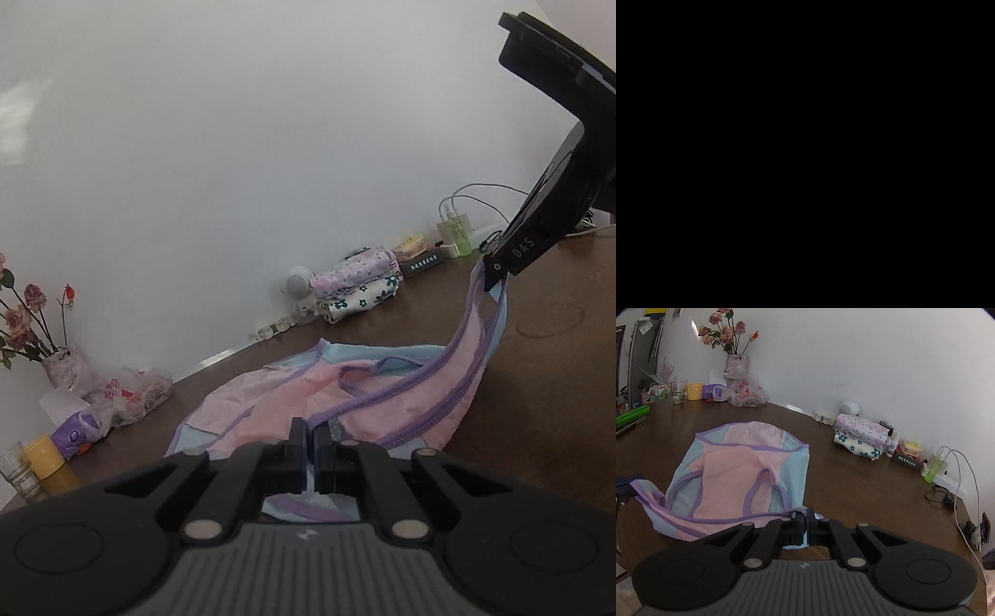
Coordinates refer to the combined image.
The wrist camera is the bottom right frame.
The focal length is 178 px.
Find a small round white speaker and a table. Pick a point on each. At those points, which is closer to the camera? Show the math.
Small round white speaker: at (848, 408), depth ≈ 62.3 cm
Table: at (852, 488), depth ≈ 36.7 cm
Comparison: 36.7 < 62.3
Answer: table
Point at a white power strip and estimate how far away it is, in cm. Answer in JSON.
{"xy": [950, 482], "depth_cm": 47.1}
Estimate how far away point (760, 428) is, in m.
0.51
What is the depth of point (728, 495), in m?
0.26
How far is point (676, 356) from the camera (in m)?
1.31
